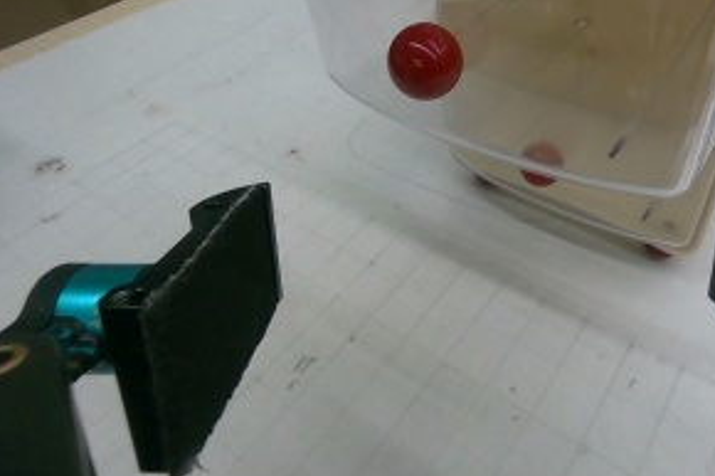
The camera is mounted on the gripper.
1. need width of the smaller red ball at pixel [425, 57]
16 millimeters
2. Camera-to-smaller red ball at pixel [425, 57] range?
119 millimeters
